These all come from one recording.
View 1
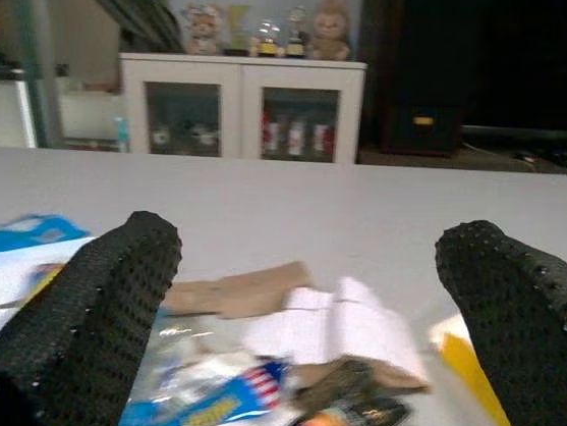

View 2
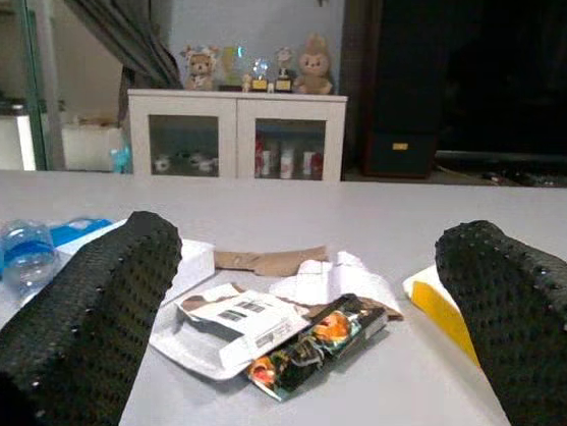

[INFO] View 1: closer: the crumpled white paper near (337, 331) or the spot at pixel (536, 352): the spot at pixel (536, 352)
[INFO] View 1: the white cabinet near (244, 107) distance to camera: 1224 mm
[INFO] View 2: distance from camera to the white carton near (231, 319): 331 mm
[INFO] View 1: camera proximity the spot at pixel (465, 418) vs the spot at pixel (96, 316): the spot at pixel (96, 316)
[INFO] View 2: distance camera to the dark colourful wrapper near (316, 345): 315 mm
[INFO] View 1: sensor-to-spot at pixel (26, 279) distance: 313 mm
